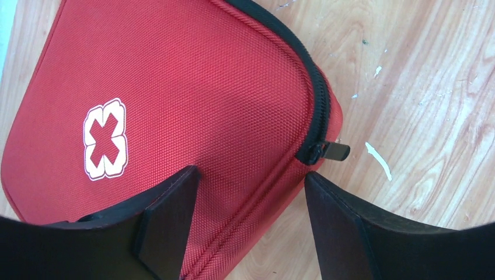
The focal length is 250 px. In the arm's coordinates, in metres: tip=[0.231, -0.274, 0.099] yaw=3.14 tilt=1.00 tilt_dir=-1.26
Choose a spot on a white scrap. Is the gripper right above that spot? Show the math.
White scrap: pixel (372, 151)
Going straight down, the gripper lands at: (250, 173)
Error right in the picture ~ 0.065 m
Error up in the picture ~ 0.016 m
Picture right, in the arm's axes = (cos(yaw), sin(yaw)) = (cos(3.14), sin(3.14)) = (-1.000, 0.002)
Picture up, in the arm's axes = (-sin(yaw), cos(yaw)) = (-0.002, -1.000)
Move = error right * picture right + error up * picture up = 0.065 * (-1.000, 0.002) + 0.016 * (-0.002, -1.000) = (-0.065, -0.016) m
Goal = tip + move = (0.231, -0.274) + (-0.065, -0.016) = (0.166, -0.290) m
Distance to move = sqrt((-0.065)**2 + (-0.016)**2) = 0.067 m
Lined up (within 0.02 m)? 0.067 >= 0.02, so no
